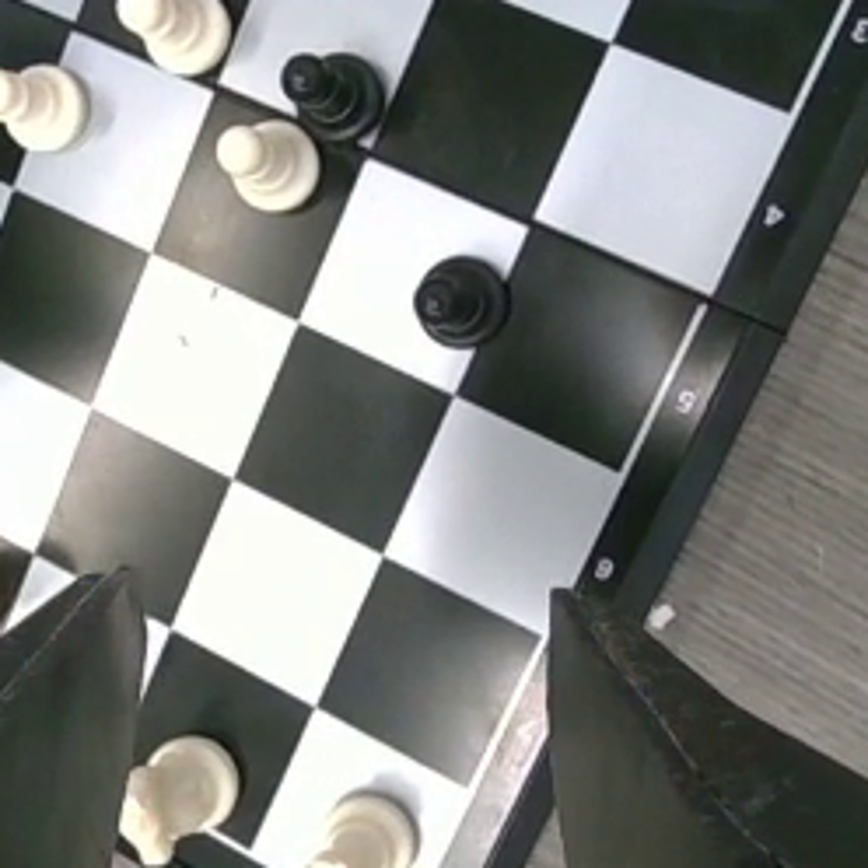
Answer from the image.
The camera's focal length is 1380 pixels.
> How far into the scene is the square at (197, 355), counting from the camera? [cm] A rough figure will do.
25 cm
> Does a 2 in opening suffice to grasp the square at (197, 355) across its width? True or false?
True
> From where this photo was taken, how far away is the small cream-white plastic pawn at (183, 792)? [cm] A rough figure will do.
24 cm
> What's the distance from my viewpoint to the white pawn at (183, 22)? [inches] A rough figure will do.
9 in
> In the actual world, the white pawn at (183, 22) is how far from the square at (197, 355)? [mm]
58 mm
